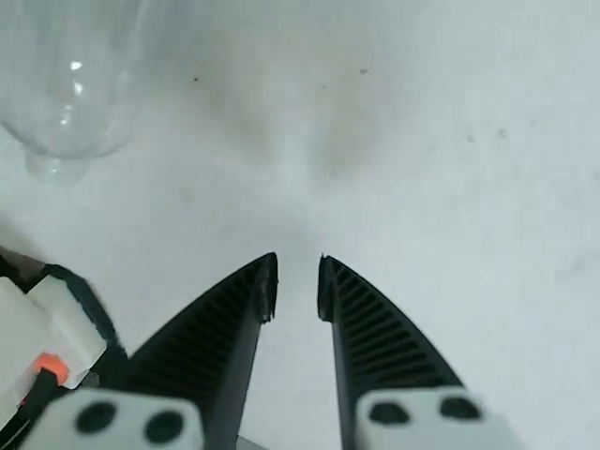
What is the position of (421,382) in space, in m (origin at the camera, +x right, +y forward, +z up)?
(0.023, 0.086, -0.032)

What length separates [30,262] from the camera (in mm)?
218

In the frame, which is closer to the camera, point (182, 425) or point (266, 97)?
point (182, 425)

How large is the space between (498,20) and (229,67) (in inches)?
3.10

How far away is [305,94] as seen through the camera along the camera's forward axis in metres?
0.133

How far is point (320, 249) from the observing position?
0.532 ft

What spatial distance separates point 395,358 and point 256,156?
86mm

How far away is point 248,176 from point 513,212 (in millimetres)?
90

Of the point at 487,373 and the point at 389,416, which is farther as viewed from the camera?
the point at 487,373

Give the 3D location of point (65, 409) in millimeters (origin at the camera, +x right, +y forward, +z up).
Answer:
(-42, 73, -32)

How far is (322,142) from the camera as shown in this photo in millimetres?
139

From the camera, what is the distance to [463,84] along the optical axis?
119mm

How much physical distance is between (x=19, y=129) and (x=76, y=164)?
27 millimetres

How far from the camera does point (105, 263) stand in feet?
0.662

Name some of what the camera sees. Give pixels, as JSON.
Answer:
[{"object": "clear bottle", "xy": [70, 84]}]

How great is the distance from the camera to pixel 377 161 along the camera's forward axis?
13.7cm

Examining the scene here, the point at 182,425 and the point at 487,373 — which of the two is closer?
the point at 182,425

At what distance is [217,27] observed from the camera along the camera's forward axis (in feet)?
0.426
